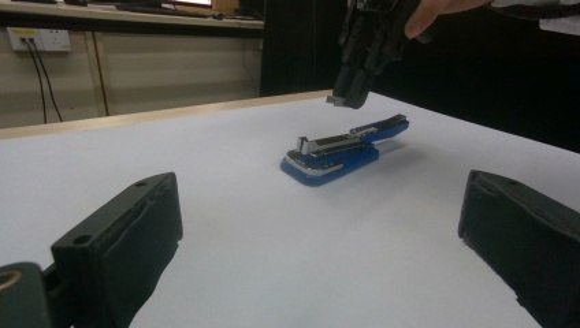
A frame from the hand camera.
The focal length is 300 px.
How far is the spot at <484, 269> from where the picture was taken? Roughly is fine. 9 in
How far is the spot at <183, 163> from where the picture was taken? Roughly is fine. 12 in
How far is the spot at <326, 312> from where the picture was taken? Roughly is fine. 7 in
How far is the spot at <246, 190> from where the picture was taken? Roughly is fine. 11 in
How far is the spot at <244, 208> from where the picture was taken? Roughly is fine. 10 in
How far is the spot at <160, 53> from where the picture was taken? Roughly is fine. 52 in
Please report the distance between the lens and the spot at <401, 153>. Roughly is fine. 16 in
